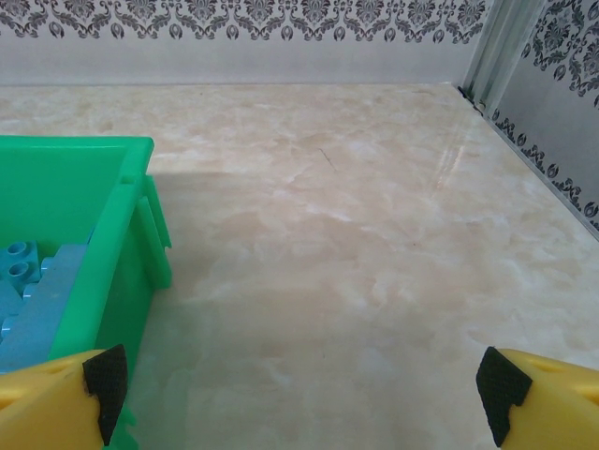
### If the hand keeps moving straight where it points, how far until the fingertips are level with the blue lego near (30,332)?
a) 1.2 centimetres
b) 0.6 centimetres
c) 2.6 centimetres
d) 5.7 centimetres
c

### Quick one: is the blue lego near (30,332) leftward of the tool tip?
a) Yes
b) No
a

